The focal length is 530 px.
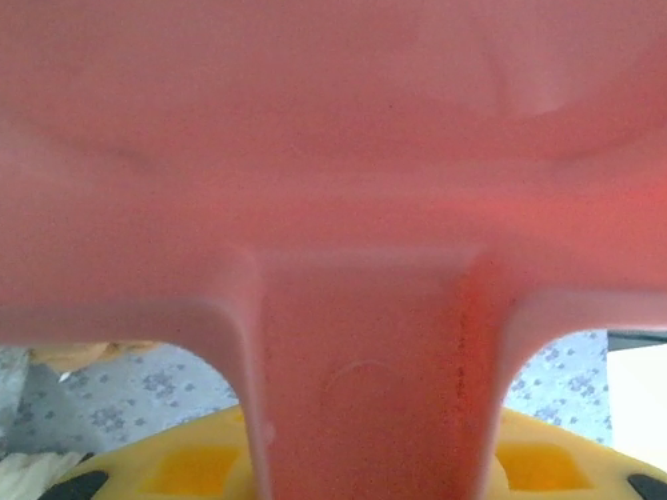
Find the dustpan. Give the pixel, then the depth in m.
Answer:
(351, 103), 0.076 m

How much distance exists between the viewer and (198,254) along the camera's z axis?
0.059 meters

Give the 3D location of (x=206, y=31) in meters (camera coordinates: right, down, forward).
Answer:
(-0.018, -0.031, 0.073)

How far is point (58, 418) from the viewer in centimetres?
80.3

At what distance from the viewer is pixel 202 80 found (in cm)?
7.5

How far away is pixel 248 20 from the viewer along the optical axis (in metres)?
0.073

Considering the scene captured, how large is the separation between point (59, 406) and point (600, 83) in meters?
0.897

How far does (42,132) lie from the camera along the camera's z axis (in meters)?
0.076

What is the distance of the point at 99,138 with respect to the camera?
7.7cm

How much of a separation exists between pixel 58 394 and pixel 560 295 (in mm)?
900

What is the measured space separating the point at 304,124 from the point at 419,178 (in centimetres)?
1.9

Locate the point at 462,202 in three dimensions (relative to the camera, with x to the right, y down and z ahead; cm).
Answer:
(1.7, -0.6, 6.7)

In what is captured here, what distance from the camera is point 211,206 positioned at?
68 mm

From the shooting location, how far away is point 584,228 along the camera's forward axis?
0.206 feet
